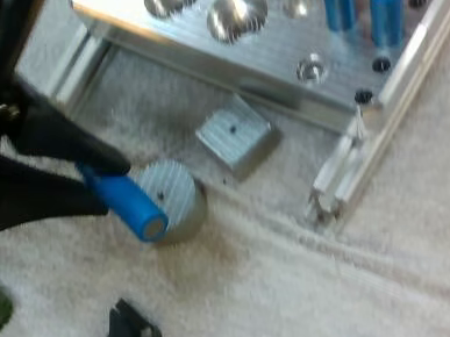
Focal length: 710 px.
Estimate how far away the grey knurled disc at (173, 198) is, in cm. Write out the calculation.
Actual size ≈ 5.7 cm
Endpoints: (159, 161), (189, 238)
Size in the image = √((189 − 159)² + (238 − 161)²) = 83 px
Depth = focal length × actual size ÷ size in the image = 710 × 5.7 ÷ 83 = 48.8 cm
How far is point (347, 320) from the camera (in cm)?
44.7
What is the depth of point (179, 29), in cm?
47.5
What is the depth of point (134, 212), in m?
0.347
